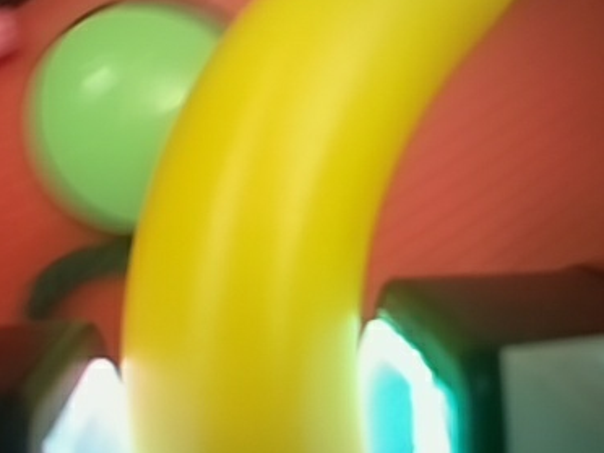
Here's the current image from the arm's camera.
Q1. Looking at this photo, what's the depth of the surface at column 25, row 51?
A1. 17.8cm

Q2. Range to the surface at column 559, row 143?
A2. 21.3cm

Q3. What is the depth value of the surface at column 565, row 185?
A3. 21.6cm

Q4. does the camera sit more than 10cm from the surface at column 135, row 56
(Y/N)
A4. Y

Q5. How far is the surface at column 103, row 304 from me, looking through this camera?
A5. 19.7cm

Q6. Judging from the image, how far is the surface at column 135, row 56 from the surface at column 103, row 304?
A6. 9.5cm

